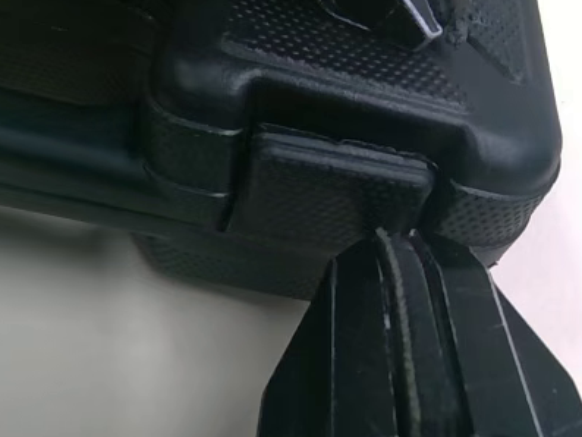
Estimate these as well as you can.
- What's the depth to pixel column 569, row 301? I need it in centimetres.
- 13.6 centimetres.
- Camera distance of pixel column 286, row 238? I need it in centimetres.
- 9.1 centimetres.
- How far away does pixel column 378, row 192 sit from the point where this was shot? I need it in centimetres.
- 8.1 centimetres.
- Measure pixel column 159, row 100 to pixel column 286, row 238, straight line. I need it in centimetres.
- 3.0 centimetres.
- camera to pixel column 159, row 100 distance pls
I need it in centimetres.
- 7.4 centimetres.
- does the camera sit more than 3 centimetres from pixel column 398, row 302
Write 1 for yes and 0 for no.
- 1
